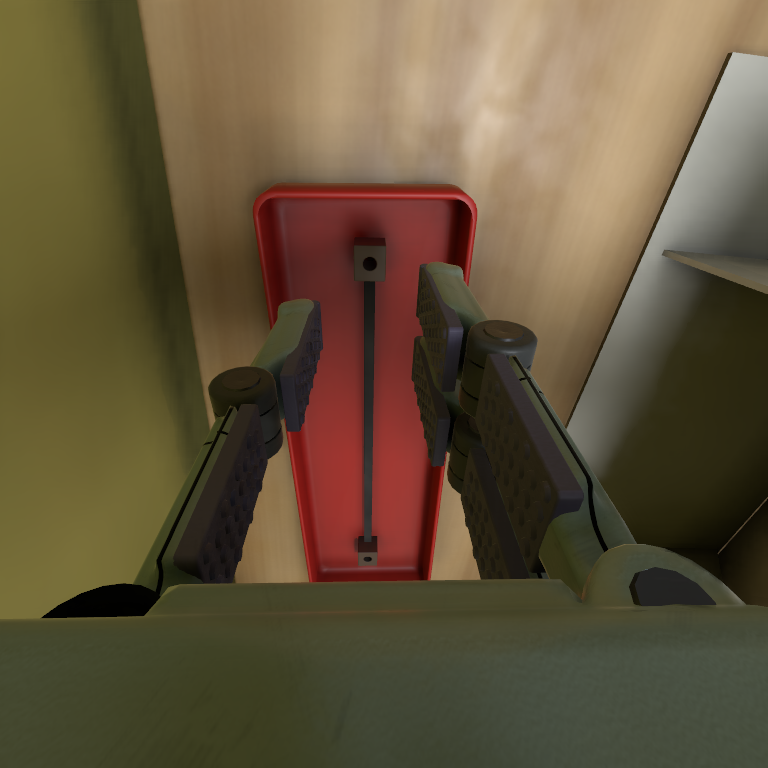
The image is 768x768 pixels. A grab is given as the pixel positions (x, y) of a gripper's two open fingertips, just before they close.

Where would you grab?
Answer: [[349, 443], [387, 443]]

